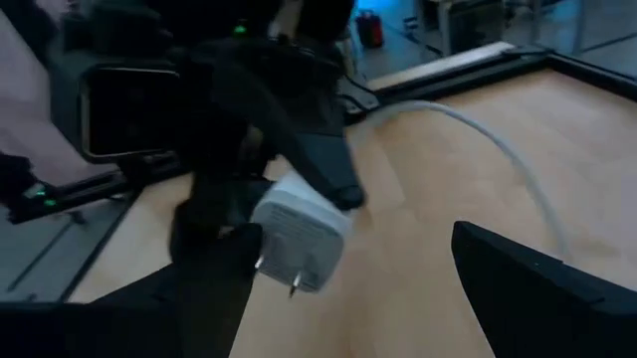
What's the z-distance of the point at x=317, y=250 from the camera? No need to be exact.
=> Around 10 centimetres
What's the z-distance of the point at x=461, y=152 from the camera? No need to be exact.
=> Around 40 centimetres
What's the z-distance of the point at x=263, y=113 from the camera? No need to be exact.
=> Around 13 centimetres
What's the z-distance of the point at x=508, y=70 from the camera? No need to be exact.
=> Around 52 centimetres
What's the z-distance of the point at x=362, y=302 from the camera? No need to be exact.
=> Around 27 centimetres
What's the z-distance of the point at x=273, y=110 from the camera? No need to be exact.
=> Around 13 centimetres
